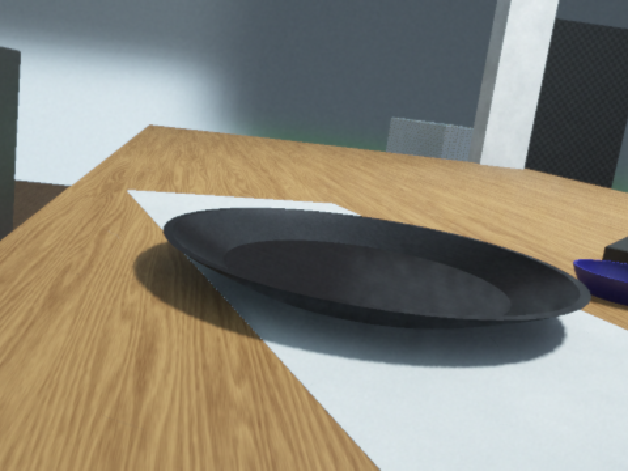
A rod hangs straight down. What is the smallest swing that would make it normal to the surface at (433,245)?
26°

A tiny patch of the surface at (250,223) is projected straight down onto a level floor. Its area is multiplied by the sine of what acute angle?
64°

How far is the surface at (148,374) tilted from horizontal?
0°

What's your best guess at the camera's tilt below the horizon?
11°

